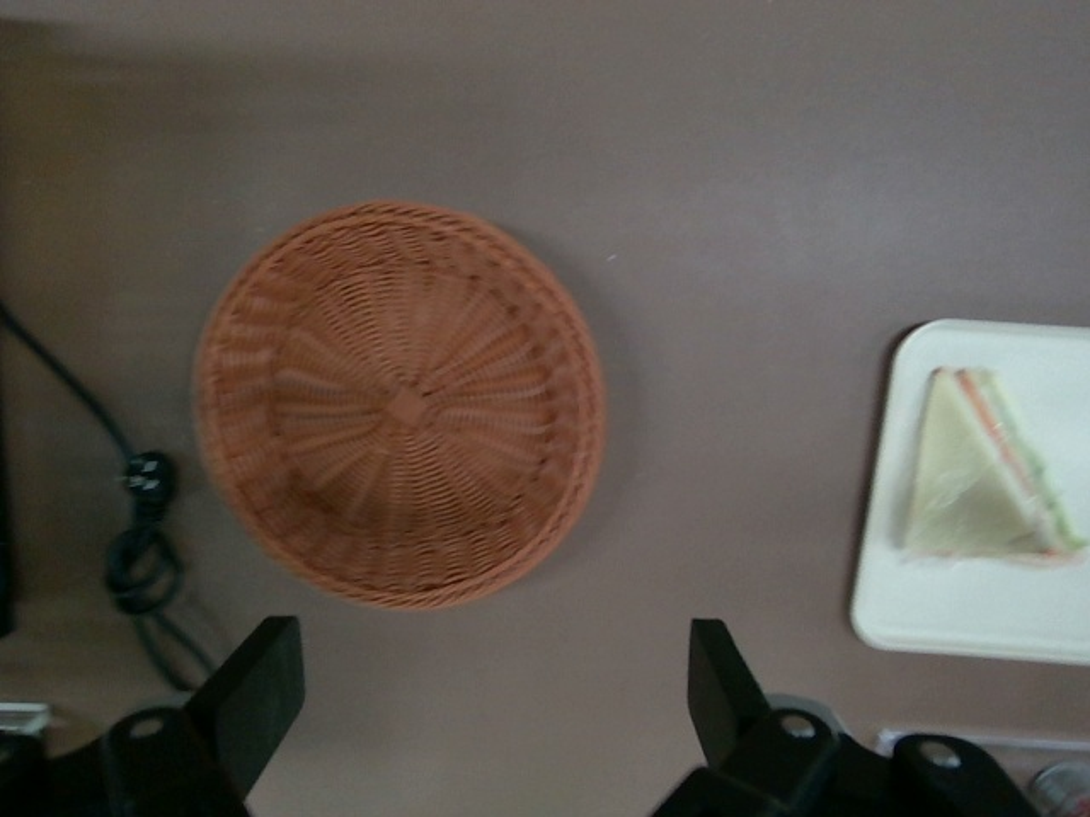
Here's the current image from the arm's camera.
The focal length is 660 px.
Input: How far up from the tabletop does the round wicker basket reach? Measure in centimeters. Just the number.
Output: 5.8
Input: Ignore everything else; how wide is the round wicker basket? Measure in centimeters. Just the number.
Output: 28.9
